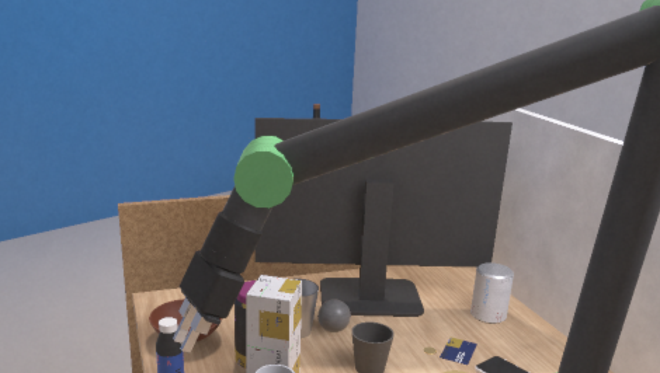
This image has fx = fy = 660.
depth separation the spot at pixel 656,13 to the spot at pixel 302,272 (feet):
4
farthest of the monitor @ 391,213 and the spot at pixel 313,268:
spot at pixel 313,268
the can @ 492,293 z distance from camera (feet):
4
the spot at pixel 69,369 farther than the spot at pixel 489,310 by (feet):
4
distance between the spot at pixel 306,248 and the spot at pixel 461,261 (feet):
1
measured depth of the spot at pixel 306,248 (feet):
5
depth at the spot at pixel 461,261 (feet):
5
